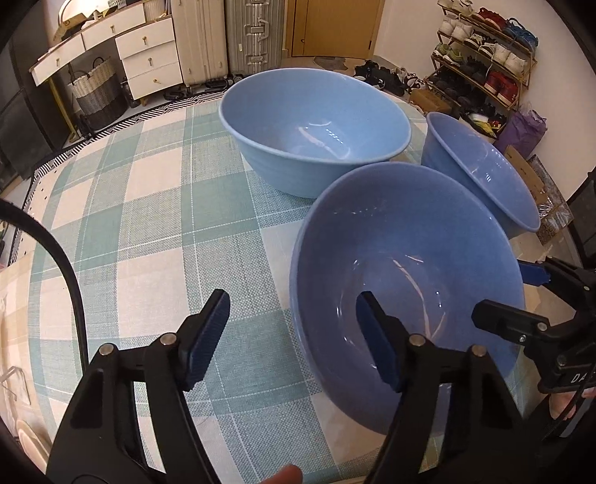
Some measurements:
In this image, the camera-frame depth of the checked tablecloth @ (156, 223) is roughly 0.248 m.
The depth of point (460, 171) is 0.172 m.
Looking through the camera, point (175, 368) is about 0.065 m away.
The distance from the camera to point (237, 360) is 0.184 m.
